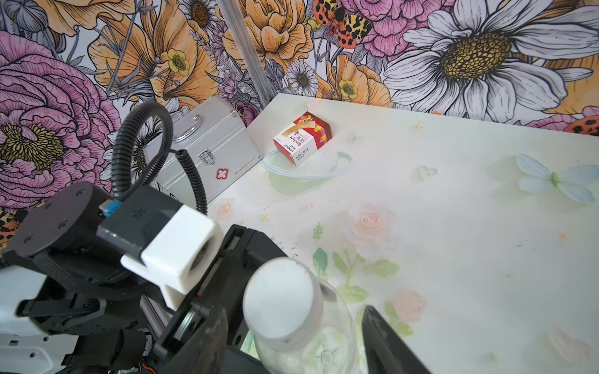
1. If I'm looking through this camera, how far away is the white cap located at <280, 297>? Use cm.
The camera is 10.2 cm from the white cap located at <280, 297>.
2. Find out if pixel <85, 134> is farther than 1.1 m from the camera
No.
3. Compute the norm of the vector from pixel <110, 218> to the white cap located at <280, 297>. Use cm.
~8.8 cm
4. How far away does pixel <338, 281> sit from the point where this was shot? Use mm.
The depth is 386 mm.
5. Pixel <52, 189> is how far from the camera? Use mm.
About 485 mm from the camera.
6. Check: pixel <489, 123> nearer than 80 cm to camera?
Yes.
